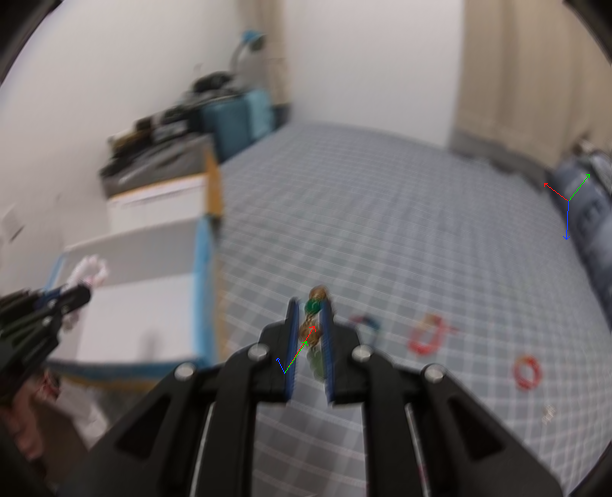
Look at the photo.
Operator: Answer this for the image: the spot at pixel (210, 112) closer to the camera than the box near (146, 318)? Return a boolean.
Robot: false
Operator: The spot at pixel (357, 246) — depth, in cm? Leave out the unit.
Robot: 49.5
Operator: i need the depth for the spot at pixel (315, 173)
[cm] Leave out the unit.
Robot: 77.4
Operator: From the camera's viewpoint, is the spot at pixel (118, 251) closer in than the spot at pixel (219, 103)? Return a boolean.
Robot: true
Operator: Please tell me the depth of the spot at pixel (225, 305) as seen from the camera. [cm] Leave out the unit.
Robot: 36.5
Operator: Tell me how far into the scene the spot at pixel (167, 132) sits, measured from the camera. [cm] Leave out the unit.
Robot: 70.0
